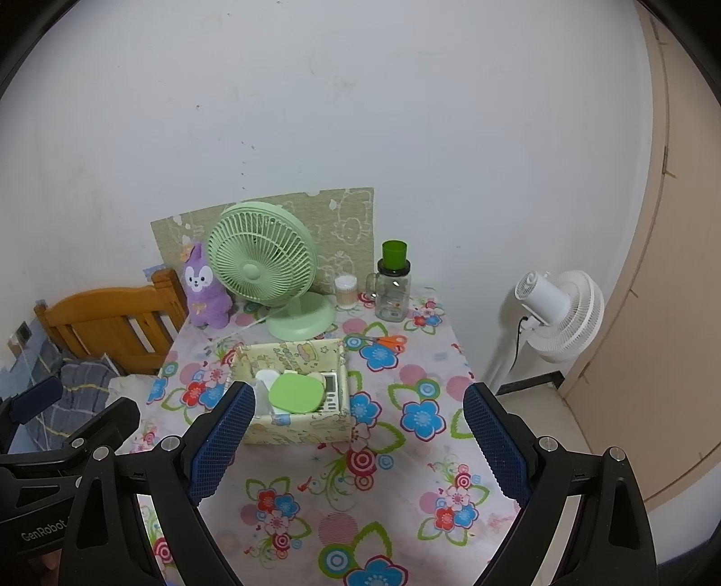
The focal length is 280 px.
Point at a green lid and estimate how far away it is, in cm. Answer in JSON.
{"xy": [394, 249], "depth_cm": 55.8}
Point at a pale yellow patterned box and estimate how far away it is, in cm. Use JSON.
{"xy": [331, 424], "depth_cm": 37.8}
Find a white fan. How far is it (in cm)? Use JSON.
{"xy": [564, 304], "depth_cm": 61.8}
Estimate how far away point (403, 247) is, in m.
0.558
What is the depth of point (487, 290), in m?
0.816
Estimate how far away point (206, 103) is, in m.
0.421
